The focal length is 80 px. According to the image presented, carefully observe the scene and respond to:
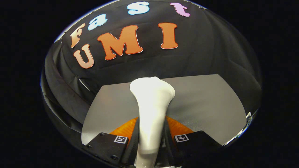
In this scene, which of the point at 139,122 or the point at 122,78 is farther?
the point at 122,78

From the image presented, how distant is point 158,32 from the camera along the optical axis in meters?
0.497

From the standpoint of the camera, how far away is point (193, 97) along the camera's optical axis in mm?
160

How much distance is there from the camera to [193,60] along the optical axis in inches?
28.23

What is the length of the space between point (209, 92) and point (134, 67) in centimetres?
66.5

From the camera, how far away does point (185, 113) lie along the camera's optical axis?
0.437 feet

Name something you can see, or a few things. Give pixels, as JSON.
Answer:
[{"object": "white garment steamer", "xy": [150, 105]}]

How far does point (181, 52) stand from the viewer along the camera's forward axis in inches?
26.00

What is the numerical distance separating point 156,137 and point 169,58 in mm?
745

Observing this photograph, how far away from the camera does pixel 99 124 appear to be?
0.433 ft

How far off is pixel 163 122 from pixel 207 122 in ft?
0.309

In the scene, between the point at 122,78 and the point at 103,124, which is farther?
the point at 122,78

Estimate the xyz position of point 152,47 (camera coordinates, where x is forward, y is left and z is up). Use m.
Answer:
(0.586, -0.003, 0.392)

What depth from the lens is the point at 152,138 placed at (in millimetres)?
84

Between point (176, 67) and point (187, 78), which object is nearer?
point (187, 78)

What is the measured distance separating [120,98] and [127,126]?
12.4cm

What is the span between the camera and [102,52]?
514 millimetres

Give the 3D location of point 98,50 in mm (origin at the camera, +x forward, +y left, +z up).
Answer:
(489, 500, 373)
